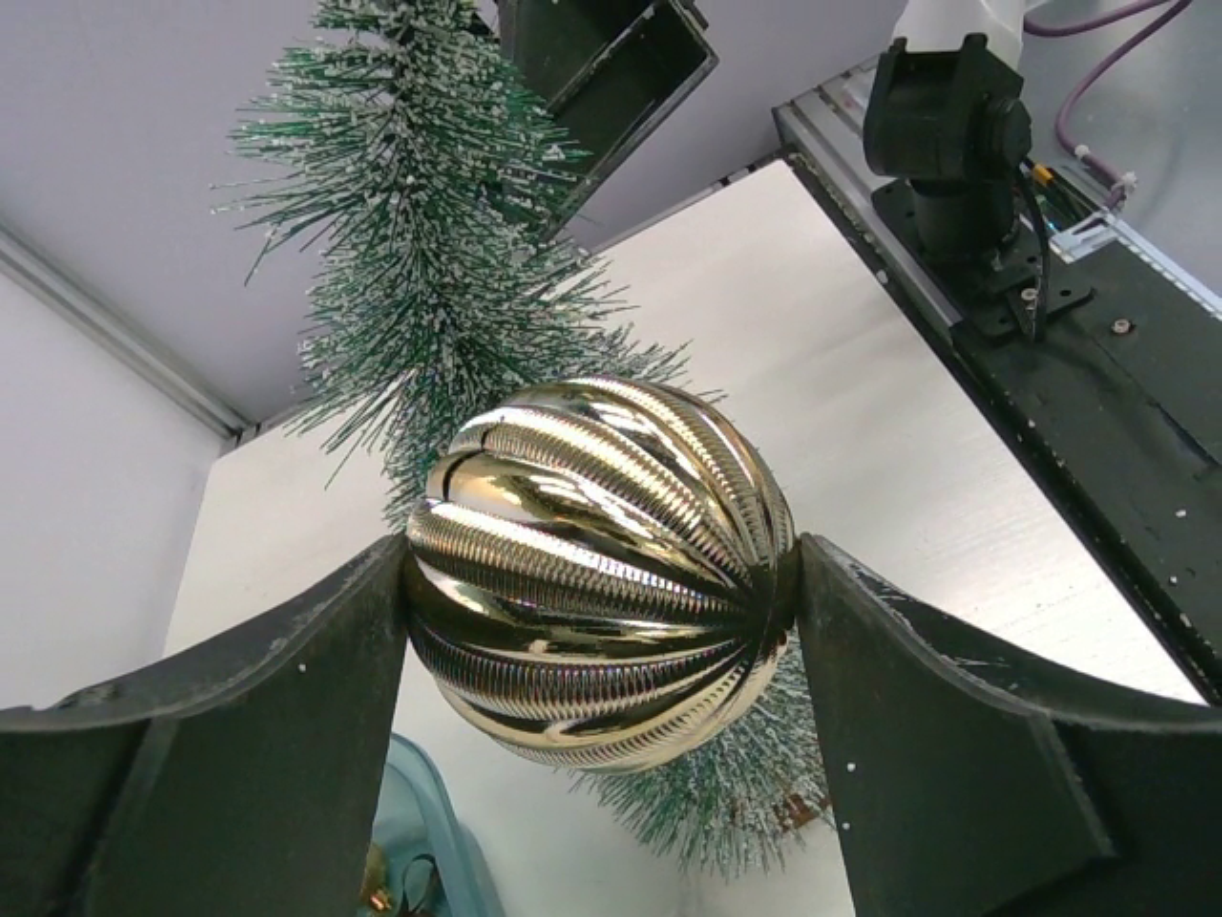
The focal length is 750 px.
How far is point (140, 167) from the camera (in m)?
0.703
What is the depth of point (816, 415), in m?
0.516
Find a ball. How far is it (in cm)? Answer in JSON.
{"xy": [600, 533], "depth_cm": 12.4}
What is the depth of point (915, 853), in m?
0.088
